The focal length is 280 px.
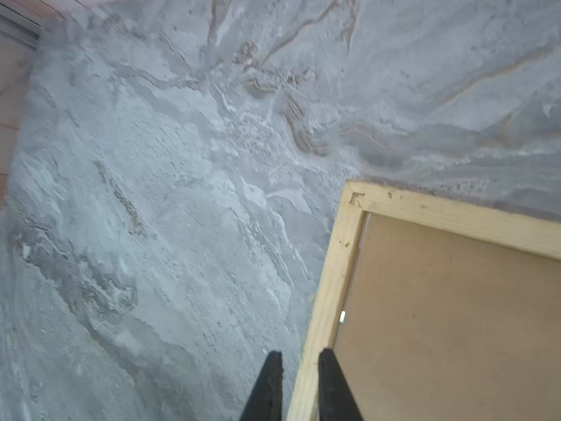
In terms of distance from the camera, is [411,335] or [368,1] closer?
[411,335]

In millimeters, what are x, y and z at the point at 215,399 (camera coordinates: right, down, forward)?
(-48, 132, 218)

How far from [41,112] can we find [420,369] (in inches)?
20.53

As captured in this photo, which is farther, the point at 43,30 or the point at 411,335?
the point at 43,30

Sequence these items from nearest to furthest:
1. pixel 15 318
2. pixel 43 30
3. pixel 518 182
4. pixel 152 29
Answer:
pixel 518 182, pixel 152 29, pixel 15 318, pixel 43 30

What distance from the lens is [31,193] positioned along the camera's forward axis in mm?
398

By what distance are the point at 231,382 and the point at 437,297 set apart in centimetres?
15.6

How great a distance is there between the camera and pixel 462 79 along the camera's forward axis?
0.153 m

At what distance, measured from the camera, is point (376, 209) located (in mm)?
155

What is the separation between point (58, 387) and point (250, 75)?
36.1 cm

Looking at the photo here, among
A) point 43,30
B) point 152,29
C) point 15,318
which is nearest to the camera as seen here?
point 152,29

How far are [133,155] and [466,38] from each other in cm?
29.5

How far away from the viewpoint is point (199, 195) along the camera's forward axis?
0.807 ft

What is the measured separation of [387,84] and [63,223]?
377mm

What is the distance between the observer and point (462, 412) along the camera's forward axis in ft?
0.431

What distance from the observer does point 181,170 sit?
0.853 ft

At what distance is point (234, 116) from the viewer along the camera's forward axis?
235mm

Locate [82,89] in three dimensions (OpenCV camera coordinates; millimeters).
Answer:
(-240, -139, 361)

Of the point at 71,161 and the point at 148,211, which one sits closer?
the point at 148,211

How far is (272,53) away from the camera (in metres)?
0.222

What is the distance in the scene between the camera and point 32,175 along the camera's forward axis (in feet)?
1.320

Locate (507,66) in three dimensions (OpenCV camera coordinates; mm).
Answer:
(123, -73, 143)

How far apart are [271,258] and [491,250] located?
0.436 ft
